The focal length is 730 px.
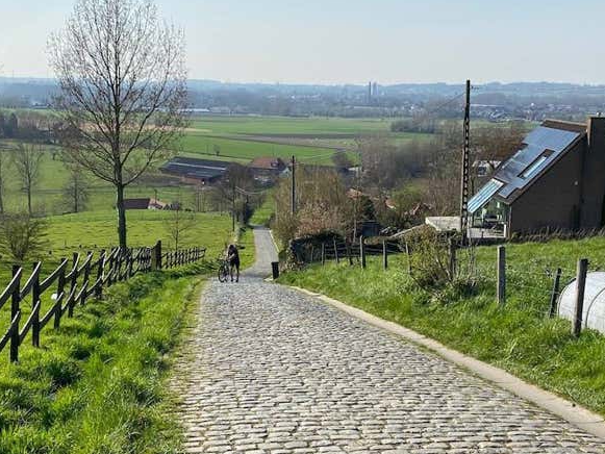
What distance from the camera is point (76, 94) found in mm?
33311

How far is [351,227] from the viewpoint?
5312cm

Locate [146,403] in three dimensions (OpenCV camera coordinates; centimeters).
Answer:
(-170, 192, 805)

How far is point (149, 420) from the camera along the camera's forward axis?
730 centimetres

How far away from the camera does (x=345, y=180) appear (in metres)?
78.3

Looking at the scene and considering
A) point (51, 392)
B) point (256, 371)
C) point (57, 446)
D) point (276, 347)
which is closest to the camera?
point (57, 446)

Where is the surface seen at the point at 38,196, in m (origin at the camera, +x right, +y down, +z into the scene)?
(-28.50, -3.36, 79.18)

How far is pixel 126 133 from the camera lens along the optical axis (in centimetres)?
3473

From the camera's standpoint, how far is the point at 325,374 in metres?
9.88

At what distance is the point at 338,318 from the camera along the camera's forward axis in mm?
16035

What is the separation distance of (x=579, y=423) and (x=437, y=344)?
506 centimetres

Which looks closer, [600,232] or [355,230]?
[600,232]

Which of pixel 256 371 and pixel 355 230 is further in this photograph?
pixel 355 230

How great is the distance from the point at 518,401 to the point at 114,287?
13.1 metres

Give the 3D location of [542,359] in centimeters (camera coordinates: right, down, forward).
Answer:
(351, 194, 1064)

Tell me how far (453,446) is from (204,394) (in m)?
3.21

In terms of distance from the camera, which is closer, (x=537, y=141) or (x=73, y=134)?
(x=73, y=134)

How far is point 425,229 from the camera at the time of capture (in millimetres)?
16698

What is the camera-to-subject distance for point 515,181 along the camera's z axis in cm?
4609

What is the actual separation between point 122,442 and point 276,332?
24.1 feet

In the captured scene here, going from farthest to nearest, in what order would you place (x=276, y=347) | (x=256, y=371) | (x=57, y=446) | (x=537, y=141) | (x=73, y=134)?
(x=537, y=141) > (x=73, y=134) > (x=276, y=347) > (x=256, y=371) > (x=57, y=446)

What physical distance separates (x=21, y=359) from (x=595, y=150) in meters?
40.9

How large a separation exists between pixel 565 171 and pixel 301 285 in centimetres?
2366
